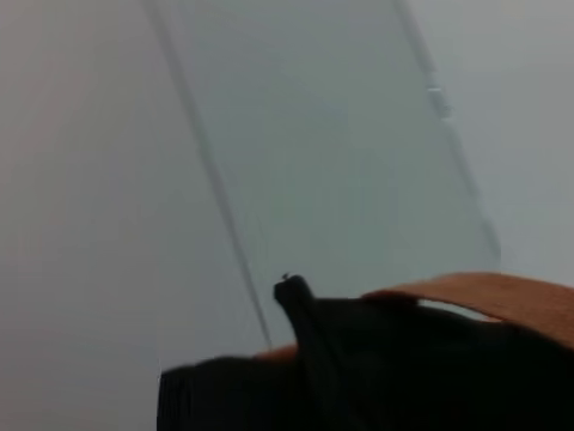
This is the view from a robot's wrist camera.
**Question:** How far back from the lens is point (x=207, y=104)?
**Answer:** 24.7 in

**Question:** Tell me the distance from the viewpoint to point (x=80, y=32).
**Answer:** 21.3 in

**Question:** Find the distance between point (x=268, y=96) and the camera.
**Answer:** 27.2 in

**Question:** Judging from the image, how far is point (x=207, y=104) from point (x=208, y=74)?
**Answer:** 1.2 in

**Question:** Depth-wise, point (x=196, y=58) or point (x=352, y=248): which comes first?
**Answer:** point (x=196, y=58)

**Question:** Checking: how far is point (x=208, y=74) from my camera right now?
**Answer:** 25.1 in

**Question:** Give me the range from the camera to point (x=248, y=283).
**Answer:** 24.2 in

**Question:** Measure the straight-line distance from point (x=352, y=248) to point (x=196, y=58).
**Answer:** 9.7 in

